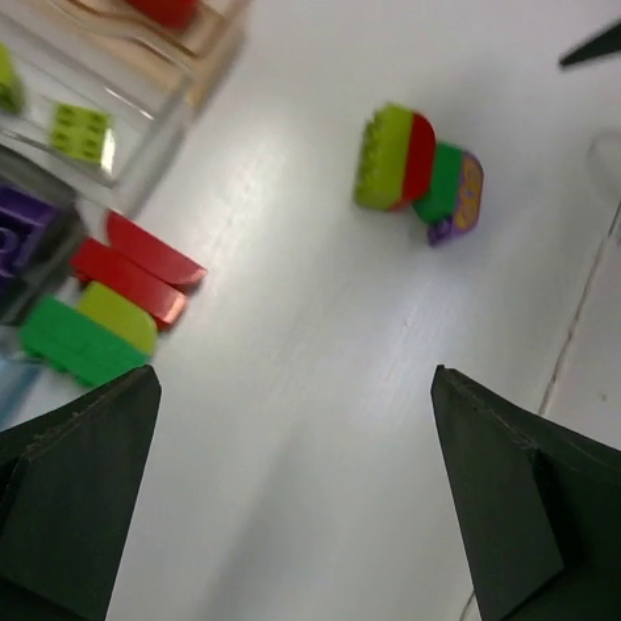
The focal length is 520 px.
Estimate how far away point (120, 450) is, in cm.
12.3
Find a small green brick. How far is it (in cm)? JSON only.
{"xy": [79, 128], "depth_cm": 29.4}
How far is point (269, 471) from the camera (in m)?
0.32
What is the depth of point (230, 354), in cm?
32.5
